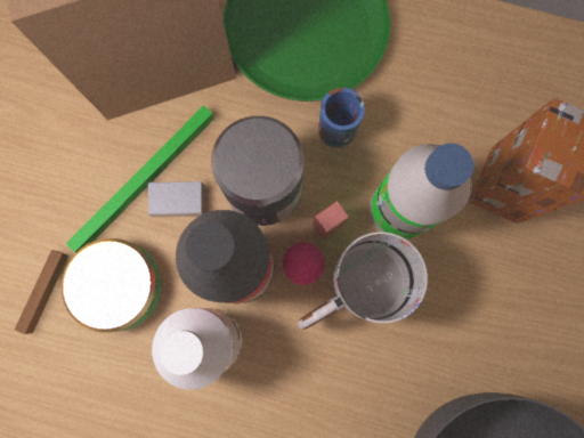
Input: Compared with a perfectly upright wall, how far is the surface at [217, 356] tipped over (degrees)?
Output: 36 degrees
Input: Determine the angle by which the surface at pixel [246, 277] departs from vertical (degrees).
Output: 29 degrees
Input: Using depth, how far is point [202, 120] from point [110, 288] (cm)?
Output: 18.2 cm
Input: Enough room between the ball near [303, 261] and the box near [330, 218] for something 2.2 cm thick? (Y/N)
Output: N
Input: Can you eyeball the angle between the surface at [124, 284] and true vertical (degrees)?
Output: 90 degrees
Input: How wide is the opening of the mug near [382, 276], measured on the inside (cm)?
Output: 7.1 cm
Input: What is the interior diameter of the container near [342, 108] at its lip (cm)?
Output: 3.3 cm
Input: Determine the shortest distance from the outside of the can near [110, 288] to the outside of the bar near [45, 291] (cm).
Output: 1.5 cm
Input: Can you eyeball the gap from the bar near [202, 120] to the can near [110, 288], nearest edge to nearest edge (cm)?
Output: 0.7 cm
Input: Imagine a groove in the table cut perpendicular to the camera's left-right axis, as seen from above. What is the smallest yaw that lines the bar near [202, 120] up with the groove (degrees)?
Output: 41 degrees
